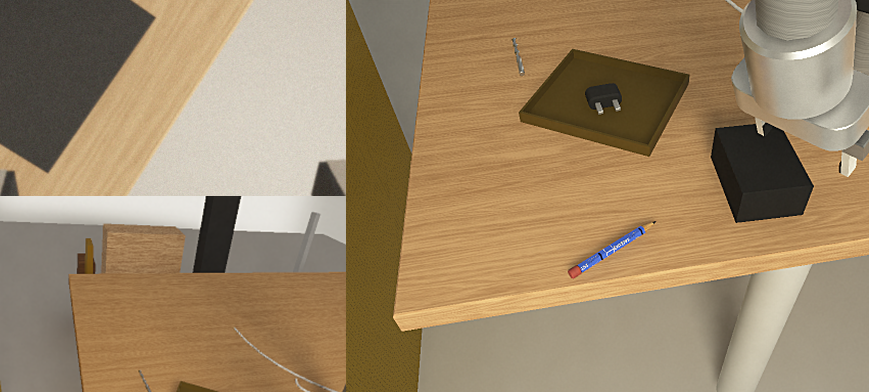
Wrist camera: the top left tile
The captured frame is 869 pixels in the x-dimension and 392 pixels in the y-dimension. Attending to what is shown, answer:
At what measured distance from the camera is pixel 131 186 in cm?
23.5

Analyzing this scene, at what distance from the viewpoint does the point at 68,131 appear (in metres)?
0.177

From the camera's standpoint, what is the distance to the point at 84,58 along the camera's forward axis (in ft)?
0.563

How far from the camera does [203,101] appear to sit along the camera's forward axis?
119.6 centimetres

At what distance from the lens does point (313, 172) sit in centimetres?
129.0

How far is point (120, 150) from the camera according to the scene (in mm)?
229

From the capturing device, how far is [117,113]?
0.225 metres

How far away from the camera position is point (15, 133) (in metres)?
0.173
